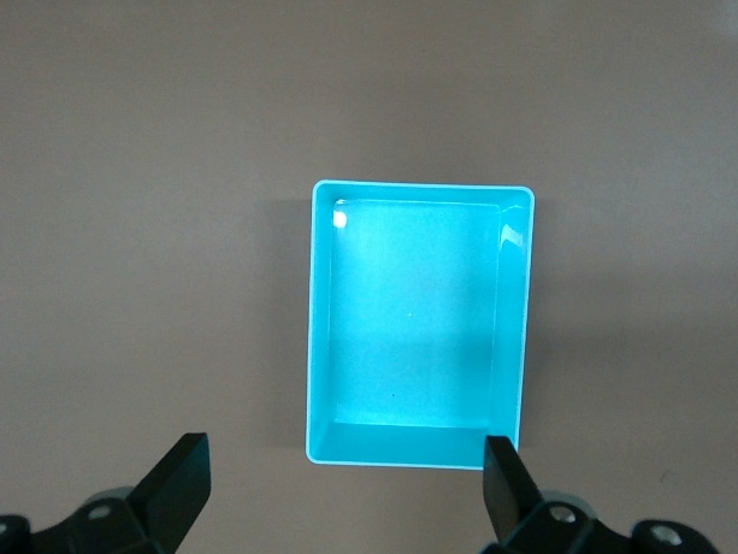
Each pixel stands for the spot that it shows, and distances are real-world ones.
pixel x=545, y=518 to pixel x=343, y=371 straight line:
53 cm
pixel x=545, y=518 z distance from camera:
10 cm
depth to pixel x=117, y=141:
61 cm
pixel x=592, y=51 z-depth:
59 cm
distance from pixel x=117, y=141 to pixel x=23, y=420:
40 cm
